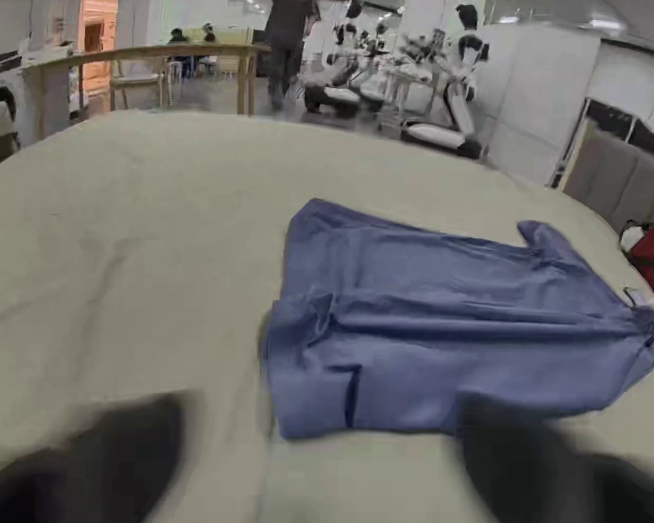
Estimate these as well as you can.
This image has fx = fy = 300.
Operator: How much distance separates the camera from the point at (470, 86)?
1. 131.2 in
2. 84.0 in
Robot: 2
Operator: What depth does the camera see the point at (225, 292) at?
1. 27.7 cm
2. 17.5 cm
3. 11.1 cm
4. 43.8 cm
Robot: 1
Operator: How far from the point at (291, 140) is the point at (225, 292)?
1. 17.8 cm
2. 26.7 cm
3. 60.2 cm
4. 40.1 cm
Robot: 3
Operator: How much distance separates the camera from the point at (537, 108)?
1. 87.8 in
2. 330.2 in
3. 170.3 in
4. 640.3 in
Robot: 1
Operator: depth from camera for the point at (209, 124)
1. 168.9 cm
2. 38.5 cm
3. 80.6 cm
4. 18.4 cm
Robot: 3
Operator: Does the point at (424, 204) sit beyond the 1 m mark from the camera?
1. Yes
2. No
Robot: 2
